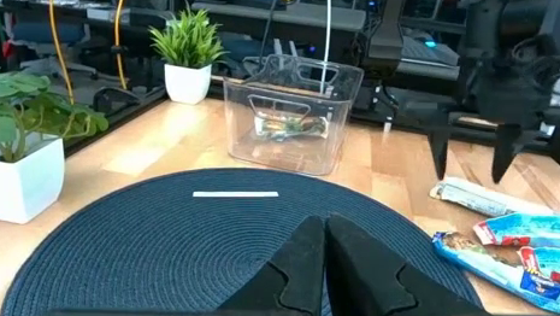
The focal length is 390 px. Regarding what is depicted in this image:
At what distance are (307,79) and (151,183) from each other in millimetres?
355

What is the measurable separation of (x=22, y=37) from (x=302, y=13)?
2.907m

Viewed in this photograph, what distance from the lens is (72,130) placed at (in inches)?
15.99

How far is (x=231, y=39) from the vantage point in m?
1.086

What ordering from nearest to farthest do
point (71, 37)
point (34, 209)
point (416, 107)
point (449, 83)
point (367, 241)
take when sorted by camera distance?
point (367, 241) → point (34, 209) → point (416, 107) → point (449, 83) → point (71, 37)

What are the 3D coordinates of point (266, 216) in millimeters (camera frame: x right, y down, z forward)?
(-14, 63, 417)

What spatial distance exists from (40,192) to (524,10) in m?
0.491

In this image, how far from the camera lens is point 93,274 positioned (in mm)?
303

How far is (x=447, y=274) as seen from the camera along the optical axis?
1.191 feet

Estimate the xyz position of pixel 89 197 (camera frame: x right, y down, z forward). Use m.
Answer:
(-0.203, 0.042, 0.411)

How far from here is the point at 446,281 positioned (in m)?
0.354

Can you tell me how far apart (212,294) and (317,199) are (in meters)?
0.199

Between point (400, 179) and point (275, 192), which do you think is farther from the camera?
point (400, 179)

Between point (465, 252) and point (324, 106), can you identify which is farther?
point (324, 106)

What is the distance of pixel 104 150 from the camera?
520mm

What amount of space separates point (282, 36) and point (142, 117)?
1.742 feet

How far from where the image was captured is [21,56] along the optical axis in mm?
3414

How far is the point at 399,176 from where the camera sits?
1.815 feet

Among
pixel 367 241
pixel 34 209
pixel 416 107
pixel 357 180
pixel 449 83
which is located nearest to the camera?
pixel 367 241

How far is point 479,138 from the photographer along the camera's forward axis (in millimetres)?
729

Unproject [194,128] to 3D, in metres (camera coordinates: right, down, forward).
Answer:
(-0.139, -0.048, 0.633)

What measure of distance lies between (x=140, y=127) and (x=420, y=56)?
2.716ft

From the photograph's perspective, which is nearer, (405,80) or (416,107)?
(416,107)
